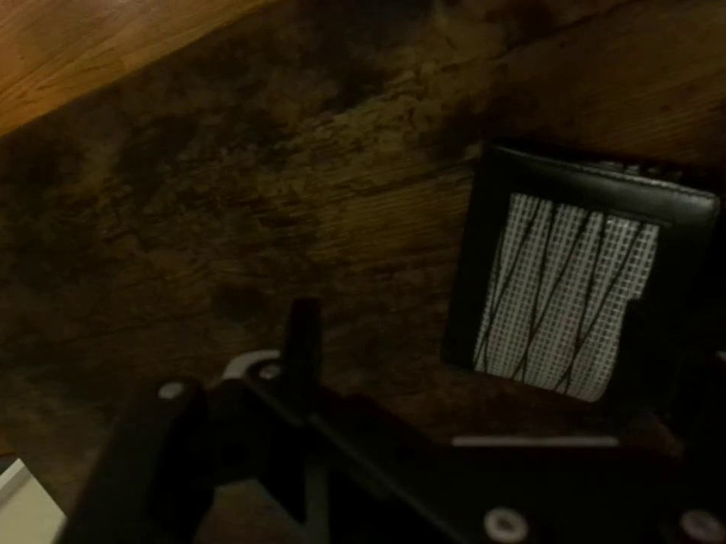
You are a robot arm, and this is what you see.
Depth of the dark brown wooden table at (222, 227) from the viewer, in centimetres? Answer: 29.5 centimetres
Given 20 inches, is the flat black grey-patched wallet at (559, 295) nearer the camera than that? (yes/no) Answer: yes
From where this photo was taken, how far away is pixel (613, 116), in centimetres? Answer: 21.7 centimetres
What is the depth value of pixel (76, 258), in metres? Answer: 0.337 metres
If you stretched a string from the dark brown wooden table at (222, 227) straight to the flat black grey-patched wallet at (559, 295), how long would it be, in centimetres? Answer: 17.2 centimetres
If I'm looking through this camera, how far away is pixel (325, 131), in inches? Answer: 10.0 inches
